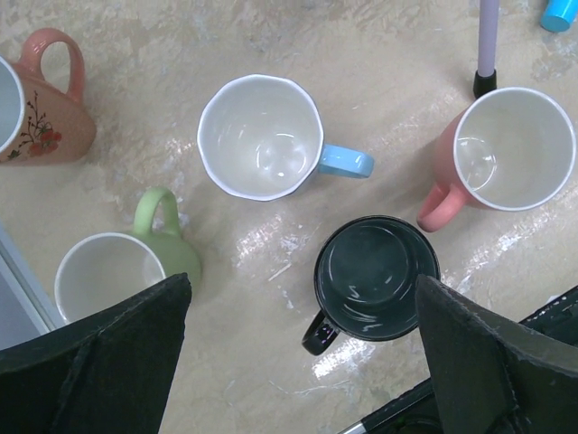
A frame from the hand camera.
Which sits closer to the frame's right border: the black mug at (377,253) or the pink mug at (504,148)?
the pink mug

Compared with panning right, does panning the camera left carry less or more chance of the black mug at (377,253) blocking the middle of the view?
less

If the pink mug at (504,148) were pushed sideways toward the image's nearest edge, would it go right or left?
right

